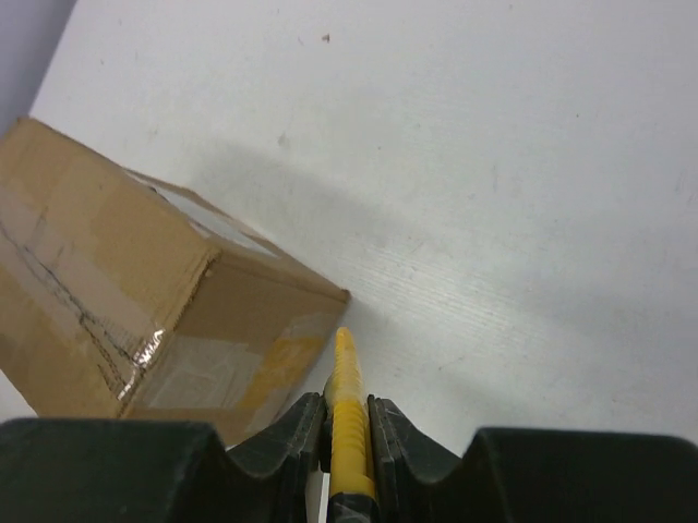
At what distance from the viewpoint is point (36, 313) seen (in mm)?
257

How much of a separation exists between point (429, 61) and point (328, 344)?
10.27 inches

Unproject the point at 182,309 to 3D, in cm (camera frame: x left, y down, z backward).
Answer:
(8.1, 2.5, -21.1)

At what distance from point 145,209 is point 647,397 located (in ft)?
1.068

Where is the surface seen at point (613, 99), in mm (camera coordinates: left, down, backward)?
(-194, -117, -309)

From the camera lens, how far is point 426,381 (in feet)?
1.080

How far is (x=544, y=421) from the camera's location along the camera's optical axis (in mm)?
293

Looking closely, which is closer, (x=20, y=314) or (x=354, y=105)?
(x=20, y=314)

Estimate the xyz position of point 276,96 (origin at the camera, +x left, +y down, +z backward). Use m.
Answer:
(0.072, -0.167, -0.436)

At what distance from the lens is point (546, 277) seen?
1.008 feet

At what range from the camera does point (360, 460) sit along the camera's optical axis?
92 millimetres

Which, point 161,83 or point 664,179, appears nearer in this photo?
point 664,179

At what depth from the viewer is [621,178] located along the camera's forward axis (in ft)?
0.979

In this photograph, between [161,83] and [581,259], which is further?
[161,83]

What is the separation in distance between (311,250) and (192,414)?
0.177 meters

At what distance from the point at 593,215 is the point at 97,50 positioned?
25.18 inches

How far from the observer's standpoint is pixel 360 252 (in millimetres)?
370

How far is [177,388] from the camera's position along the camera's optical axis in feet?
0.776

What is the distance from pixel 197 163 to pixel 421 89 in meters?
0.250

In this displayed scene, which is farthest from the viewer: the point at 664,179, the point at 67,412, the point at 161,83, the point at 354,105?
the point at 161,83

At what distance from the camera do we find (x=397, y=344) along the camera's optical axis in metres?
0.344

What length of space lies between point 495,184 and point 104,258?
27.5 cm

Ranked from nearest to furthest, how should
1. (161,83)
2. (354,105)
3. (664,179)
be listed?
1. (664,179)
2. (354,105)
3. (161,83)
